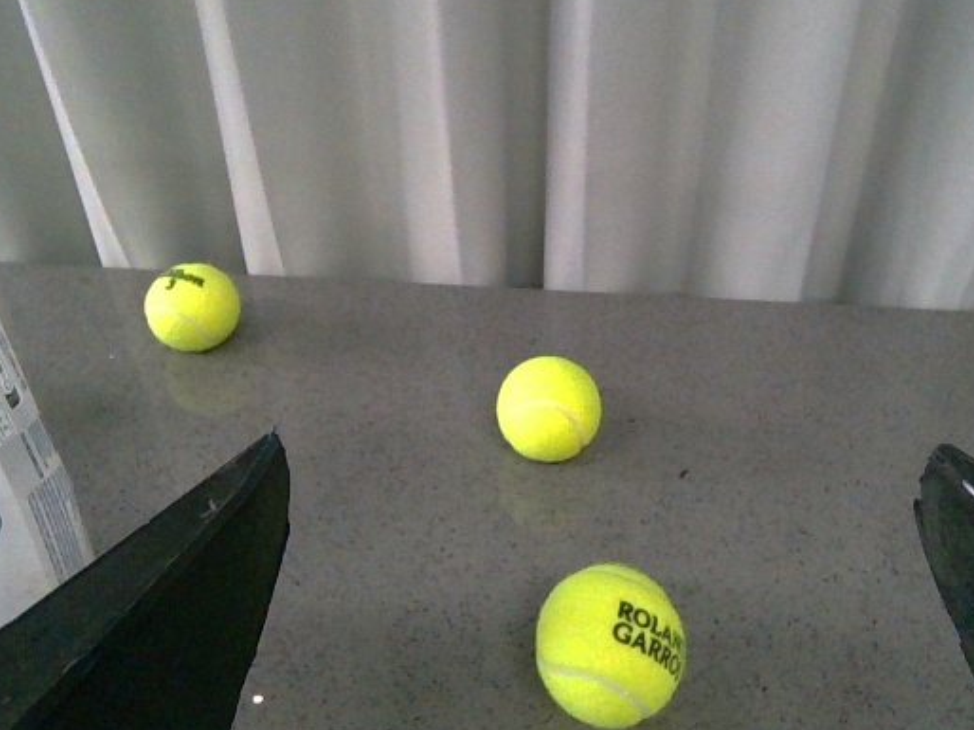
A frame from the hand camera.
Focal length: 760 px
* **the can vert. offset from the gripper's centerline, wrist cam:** down by 0.16 m
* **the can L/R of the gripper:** left
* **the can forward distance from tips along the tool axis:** 0.13 m
